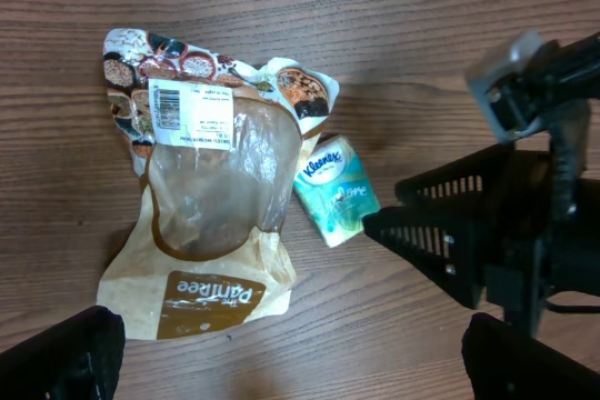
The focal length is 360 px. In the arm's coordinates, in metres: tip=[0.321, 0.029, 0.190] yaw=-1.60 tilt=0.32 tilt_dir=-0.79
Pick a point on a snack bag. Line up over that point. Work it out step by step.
Snack bag: pixel (218, 118)
Spot straight below the gripper: (238, 199)
Error right in the image ~ -0.012 m
Error up in the image ~ 0.053 m
Image right, in the arm's axes = (cos(yaw), sin(yaw)) = (cos(-1.60), sin(-1.60)) = (-0.029, -1.000)
Image up, in the arm's axes = (-sin(yaw), cos(yaw)) = (1.000, -0.029)
Move = error right * image right + error up * image up = -0.012 * (-0.029, -1.000) + 0.053 * (1.000, -0.029) = (0.053, 0.010) m
New position = tip + move = (0.321, 0.029) + (0.053, 0.010) = (0.374, 0.039) m
Distance to move = sqrt(0.053**2 + 0.010**2) = 0.054 m
Lined up to begin with (within 0.02 m)? 0.054 >= 0.02, so no
